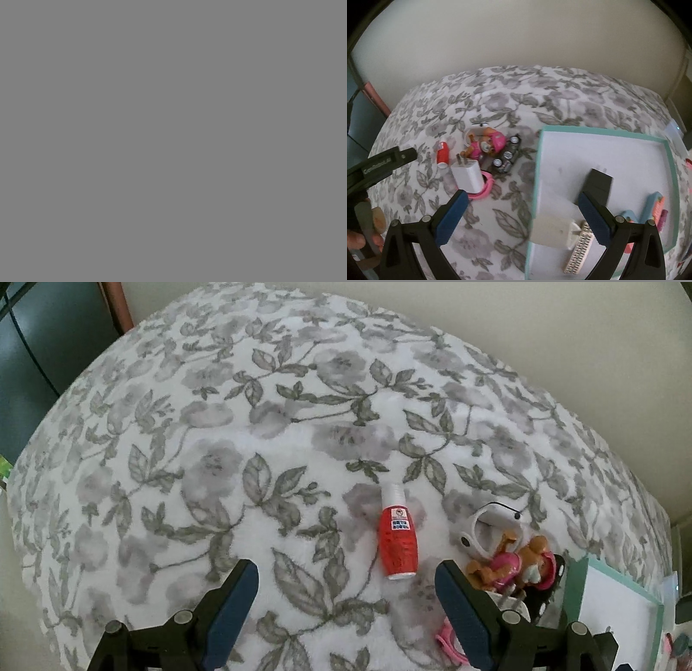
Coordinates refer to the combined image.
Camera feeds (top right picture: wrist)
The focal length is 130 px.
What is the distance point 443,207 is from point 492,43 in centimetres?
49.2

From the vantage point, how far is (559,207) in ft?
0.554

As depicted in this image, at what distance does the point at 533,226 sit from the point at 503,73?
1.313 feet

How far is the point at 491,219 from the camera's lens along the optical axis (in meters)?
0.175

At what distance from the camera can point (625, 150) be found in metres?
0.189

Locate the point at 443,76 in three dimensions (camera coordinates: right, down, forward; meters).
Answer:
(-0.351, -0.340, 0.452)

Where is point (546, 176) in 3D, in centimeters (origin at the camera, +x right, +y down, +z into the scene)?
(3.7, 3.7, 19.2)

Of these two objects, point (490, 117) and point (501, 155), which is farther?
point (490, 117)

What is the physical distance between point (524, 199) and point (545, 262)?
10.2 cm

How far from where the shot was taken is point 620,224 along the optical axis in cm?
5.4

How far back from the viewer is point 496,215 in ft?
0.580

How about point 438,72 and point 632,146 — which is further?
point 438,72

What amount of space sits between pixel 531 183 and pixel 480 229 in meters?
0.107

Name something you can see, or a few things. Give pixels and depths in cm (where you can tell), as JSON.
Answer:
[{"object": "black toy car", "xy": [507, 156], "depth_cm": 19.0}, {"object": "pink ring", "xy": [485, 189]}, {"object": "white charger", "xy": [468, 175], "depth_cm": 16.6}, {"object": "teal-rimmed white box", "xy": [669, 151]}, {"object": "pink dog toy", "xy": [485, 145], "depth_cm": 18.9}, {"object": "black block", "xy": [598, 185], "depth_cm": 14.8}]

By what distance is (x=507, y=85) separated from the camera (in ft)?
1.033

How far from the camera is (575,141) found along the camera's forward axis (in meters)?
0.210

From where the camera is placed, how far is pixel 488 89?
319 mm
